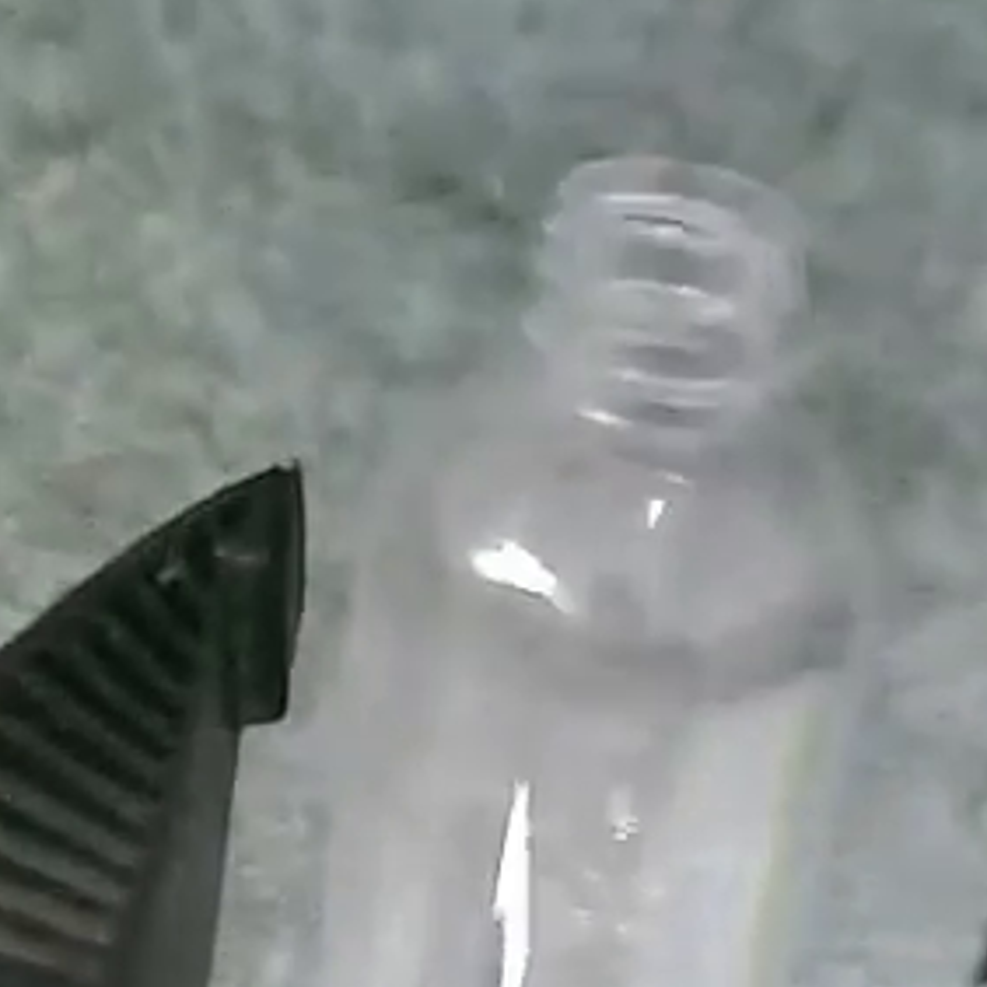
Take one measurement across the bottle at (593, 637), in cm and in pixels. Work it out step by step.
Actual span ≈ 5.2 cm
Edge pixels: (345, 635), (863, 640)
Span in the image = √((863 − 345)² + (640 − 635)²) = 518 px
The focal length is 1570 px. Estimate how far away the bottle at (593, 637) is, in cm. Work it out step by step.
Depth = focal length × actual span ÷ span in the image = 1570 × 5.2 ÷ 518 = 15.8 cm
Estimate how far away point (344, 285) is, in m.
0.142
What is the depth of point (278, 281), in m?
0.141
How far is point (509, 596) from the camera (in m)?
0.145
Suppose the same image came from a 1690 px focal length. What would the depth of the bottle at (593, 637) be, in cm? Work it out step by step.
Depth = focal length × actual span ÷ span in the image = 1690 × 5.2 ÷ 518 = 17.0 cm
